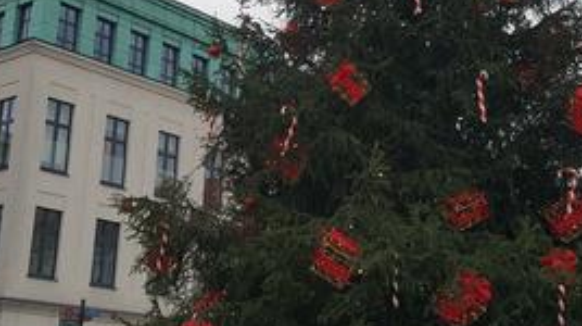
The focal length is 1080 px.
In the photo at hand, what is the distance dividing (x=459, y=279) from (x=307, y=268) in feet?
4.89

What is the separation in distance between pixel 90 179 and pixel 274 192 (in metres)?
27.4

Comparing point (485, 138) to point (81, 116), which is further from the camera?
point (81, 116)

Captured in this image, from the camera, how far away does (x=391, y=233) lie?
31.5 feet

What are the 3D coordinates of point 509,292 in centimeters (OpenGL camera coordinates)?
(197, -116, -983)

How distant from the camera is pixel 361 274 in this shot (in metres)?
9.71

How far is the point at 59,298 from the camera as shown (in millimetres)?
36993

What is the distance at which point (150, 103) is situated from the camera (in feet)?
134

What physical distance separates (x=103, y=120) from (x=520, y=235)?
99.5ft

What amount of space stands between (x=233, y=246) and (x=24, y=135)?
2688cm

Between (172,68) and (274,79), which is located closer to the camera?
(274,79)

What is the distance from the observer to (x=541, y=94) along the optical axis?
11.4 m

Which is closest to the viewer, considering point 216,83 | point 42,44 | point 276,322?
point 276,322

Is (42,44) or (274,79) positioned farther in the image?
(42,44)

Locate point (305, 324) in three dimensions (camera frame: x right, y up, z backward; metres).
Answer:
(0.14, -1.58, -10.68)

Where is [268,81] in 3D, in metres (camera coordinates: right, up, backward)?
(-0.25, 0.90, -11.84)

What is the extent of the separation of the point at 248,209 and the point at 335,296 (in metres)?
1.97

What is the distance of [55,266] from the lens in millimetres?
37145

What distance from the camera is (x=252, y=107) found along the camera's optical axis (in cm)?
1169

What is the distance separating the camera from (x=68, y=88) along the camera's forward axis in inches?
1496

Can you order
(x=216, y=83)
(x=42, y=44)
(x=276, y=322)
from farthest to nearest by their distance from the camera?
(x=42, y=44) → (x=216, y=83) → (x=276, y=322)

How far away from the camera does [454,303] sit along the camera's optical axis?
31.4ft

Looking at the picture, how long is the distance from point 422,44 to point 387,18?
0.52 metres
